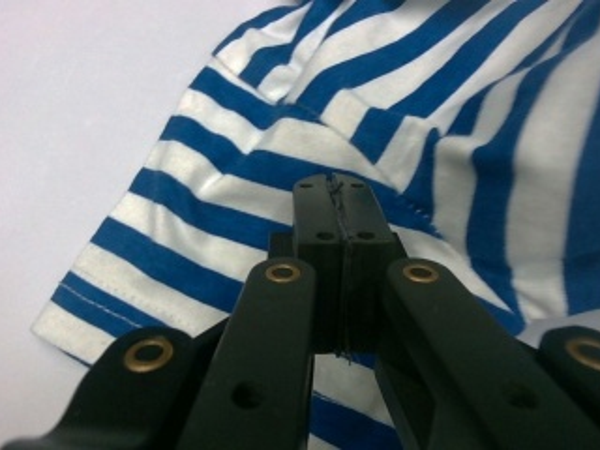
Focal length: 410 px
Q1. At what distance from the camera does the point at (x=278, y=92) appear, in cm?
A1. Around 13.3 cm.

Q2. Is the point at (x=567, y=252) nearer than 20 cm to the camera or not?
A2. yes

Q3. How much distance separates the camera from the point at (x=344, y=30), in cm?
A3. I'd estimate 13.4 cm.

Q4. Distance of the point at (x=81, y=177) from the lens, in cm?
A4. It's roughly 13.3 cm from the lens.

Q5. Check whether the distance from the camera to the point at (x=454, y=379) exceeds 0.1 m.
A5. no

